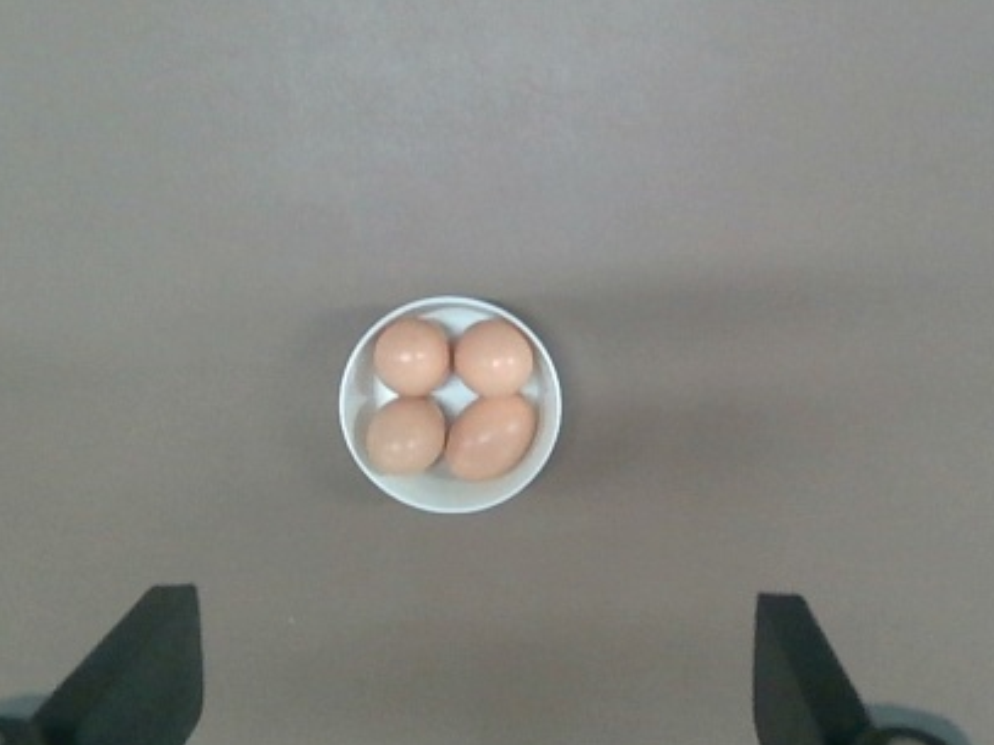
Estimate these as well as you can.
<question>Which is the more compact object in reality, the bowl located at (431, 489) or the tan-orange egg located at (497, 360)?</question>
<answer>The tan-orange egg</answer>
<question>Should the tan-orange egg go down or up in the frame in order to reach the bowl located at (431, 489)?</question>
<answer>Down</answer>
